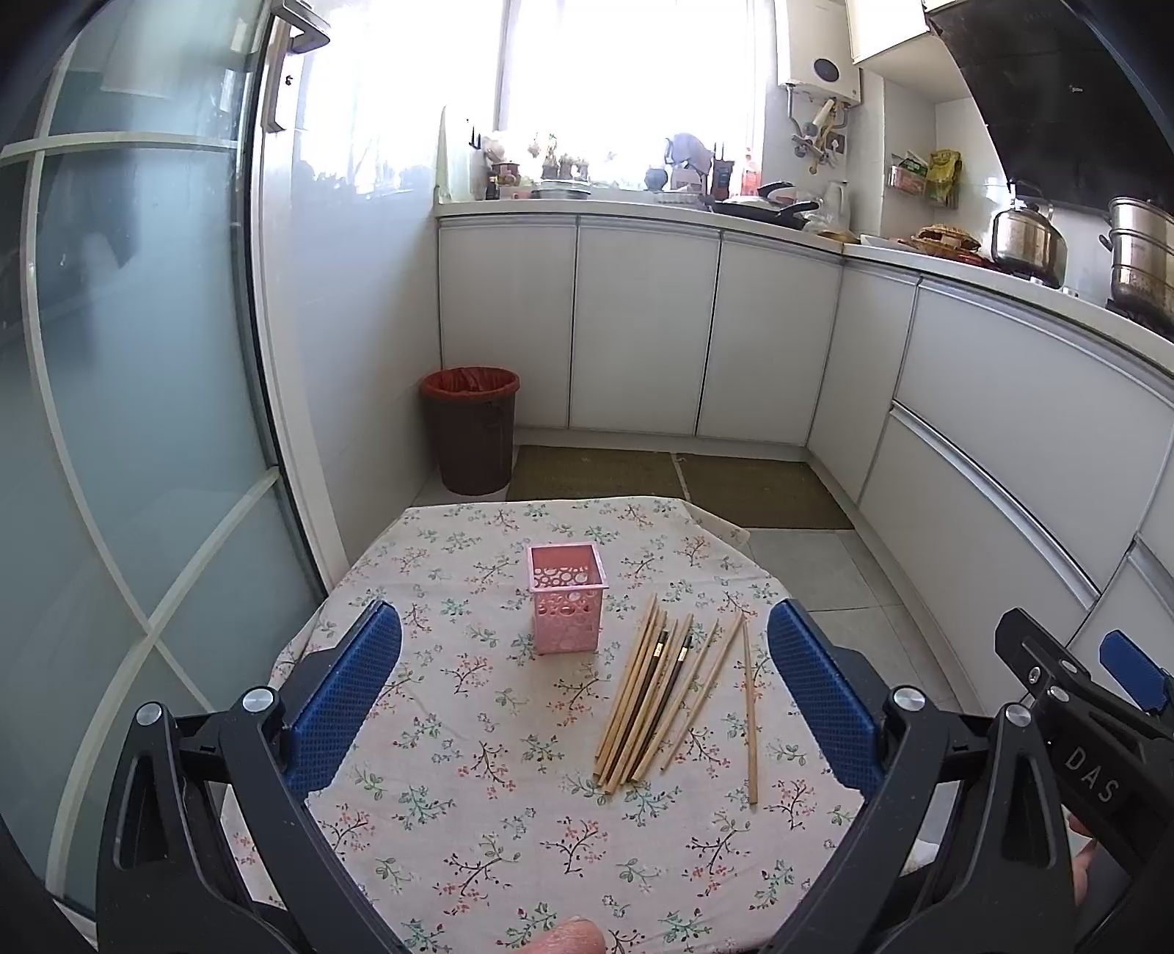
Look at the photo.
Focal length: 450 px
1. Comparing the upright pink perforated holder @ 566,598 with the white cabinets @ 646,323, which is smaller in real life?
upright pink perforated holder
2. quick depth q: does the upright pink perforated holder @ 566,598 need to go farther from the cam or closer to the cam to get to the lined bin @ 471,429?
farther
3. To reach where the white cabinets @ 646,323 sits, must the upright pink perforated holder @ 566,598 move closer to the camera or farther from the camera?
farther
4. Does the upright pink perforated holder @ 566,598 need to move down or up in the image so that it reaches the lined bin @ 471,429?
up
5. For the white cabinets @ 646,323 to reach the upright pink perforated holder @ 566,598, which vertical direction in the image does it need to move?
down
